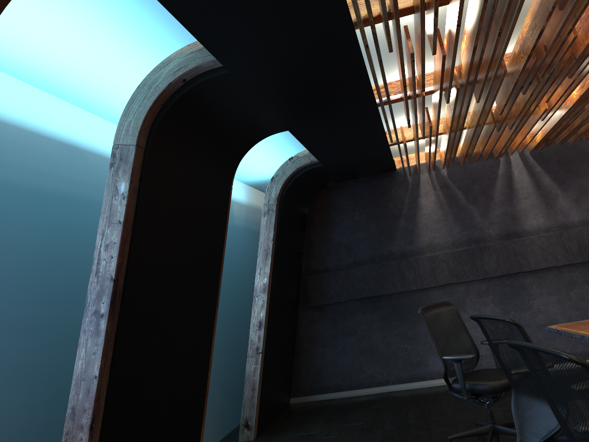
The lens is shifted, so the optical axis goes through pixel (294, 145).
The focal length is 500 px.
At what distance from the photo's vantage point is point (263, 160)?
785 cm

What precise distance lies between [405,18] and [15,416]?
160 inches

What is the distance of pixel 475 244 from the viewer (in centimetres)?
727

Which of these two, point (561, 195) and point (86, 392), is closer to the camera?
point (86, 392)

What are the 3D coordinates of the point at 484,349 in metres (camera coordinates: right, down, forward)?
(2.61, 2.81, 6.94)

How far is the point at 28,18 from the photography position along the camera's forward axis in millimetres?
3322

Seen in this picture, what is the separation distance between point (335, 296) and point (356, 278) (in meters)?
0.41

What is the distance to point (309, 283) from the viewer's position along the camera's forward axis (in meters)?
7.69

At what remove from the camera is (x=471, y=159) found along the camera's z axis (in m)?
7.55

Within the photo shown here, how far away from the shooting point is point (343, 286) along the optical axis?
7.56 metres

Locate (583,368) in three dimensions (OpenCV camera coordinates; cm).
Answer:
(99, 76, 172)

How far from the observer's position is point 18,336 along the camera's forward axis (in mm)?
3514

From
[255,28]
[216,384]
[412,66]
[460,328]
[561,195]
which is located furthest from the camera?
[561,195]

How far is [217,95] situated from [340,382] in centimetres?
538

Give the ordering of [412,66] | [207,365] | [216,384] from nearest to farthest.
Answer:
[412,66], [207,365], [216,384]

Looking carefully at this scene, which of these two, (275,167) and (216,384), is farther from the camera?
(275,167)

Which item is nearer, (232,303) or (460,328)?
(460,328)

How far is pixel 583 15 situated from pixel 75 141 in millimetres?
4296

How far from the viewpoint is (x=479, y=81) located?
4221 millimetres

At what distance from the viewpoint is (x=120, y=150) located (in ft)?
10.9

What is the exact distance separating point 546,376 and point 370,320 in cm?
560

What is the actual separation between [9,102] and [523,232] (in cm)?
654

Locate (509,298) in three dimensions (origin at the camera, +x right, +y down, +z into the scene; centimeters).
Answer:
(298, 212, 700)
